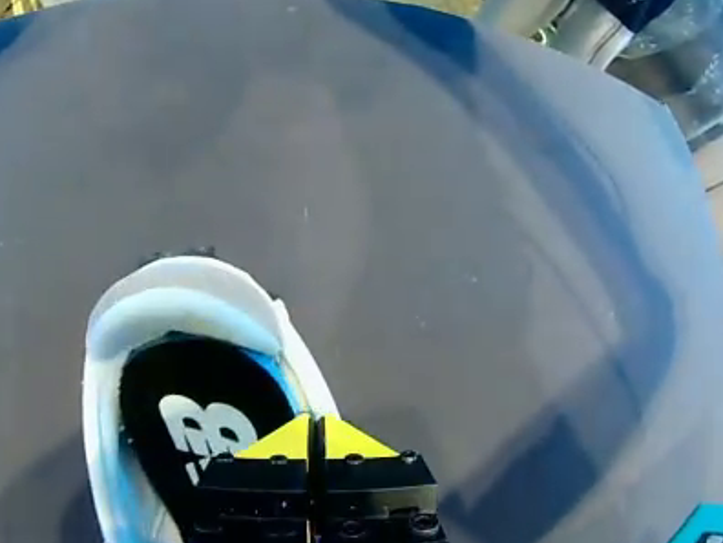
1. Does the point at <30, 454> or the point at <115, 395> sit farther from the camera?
I think the point at <30, 454>.
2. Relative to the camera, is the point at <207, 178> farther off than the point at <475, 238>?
nope
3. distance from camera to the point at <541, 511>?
It's about 22.6 centimeters away.
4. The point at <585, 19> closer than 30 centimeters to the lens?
nope
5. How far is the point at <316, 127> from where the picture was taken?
I'd estimate 24.3 centimeters.
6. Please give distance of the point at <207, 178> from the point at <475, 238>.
I'd say 18.0 centimeters.
